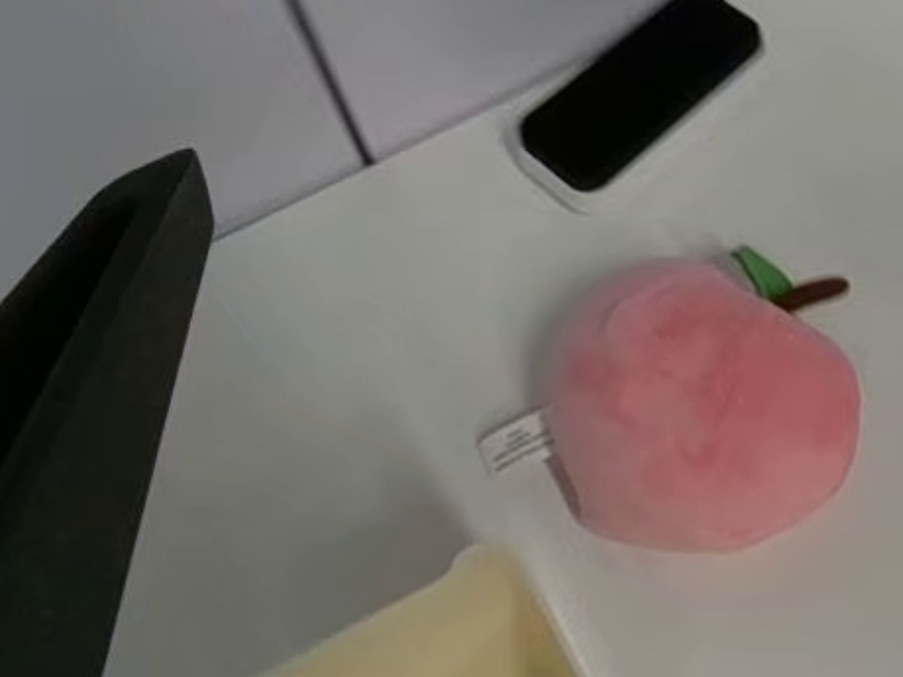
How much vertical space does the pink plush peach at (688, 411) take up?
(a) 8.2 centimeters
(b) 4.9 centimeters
a

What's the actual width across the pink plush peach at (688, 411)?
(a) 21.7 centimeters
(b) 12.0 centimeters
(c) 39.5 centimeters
b

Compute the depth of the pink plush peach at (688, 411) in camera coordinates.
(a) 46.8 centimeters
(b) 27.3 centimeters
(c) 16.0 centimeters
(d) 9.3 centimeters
a

